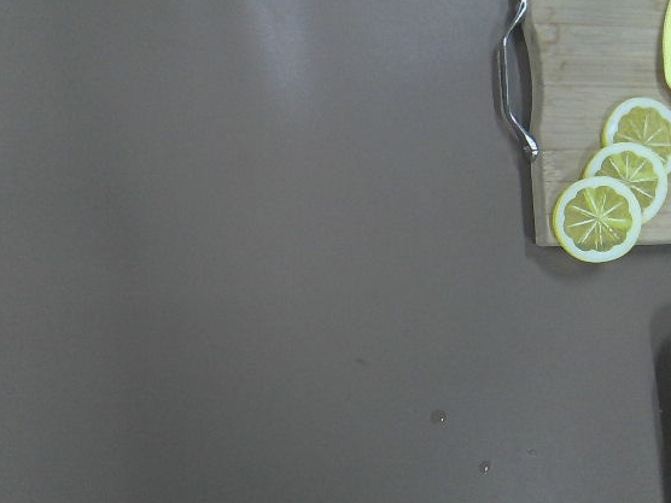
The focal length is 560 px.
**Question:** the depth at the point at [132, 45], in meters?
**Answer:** 0.371 meters

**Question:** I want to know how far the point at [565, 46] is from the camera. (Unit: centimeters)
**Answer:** 39.5 centimeters

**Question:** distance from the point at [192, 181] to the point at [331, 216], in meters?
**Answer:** 0.094 meters

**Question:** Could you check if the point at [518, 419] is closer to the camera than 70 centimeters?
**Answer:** yes

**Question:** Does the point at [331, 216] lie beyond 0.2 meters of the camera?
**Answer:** yes

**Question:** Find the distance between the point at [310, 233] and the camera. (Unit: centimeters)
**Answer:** 37.4 centimeters

